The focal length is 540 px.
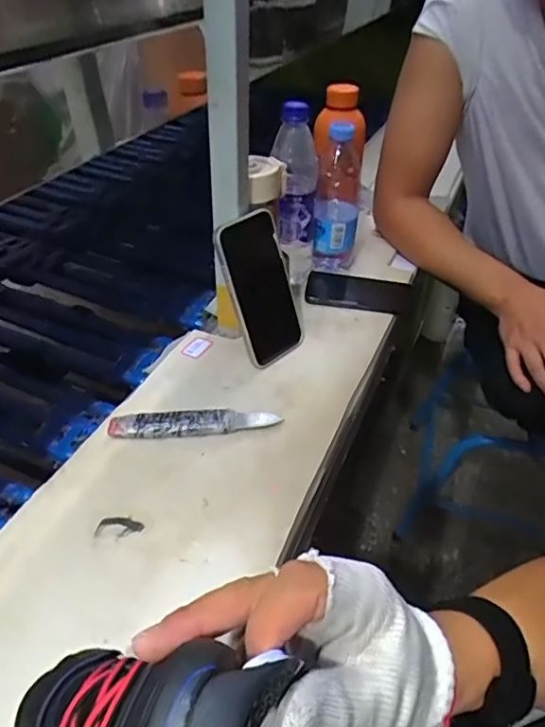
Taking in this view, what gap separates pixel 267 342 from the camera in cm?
60.5

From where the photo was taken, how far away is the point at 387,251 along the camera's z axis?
83.2 centimetres

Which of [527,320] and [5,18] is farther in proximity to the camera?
[5,18]

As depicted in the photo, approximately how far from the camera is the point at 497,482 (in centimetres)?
132.5

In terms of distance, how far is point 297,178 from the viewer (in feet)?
2.211

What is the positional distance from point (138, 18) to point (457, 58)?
3.094 feet

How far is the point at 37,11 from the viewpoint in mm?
1507

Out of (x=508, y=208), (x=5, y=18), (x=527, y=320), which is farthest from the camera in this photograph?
(x=5, y=18)

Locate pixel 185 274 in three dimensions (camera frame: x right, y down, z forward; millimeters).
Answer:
(-143, -147, 888)

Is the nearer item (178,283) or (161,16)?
(178,283)

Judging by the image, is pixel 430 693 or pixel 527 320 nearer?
pixel 430 693

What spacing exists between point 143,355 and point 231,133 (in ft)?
1.052

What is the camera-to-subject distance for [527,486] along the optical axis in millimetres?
1314

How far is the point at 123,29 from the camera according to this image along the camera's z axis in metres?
1.352

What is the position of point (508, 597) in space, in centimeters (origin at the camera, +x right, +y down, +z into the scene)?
(14.7, 14.5, 33.5)

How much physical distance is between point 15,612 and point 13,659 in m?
0.033

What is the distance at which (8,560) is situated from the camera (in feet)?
1.390

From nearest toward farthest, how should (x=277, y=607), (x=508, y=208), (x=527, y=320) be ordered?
(x=277, y=607) → (x=527, y=320) → (x=508, y=208)

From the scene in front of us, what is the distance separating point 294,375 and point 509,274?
34.0 centimetres

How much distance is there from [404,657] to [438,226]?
25.14 inches

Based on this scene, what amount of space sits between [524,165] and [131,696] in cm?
78.6

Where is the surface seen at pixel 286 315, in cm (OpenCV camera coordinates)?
(1.6, -5.5, 62.4)

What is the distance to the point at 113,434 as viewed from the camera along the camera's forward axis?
1.705ft
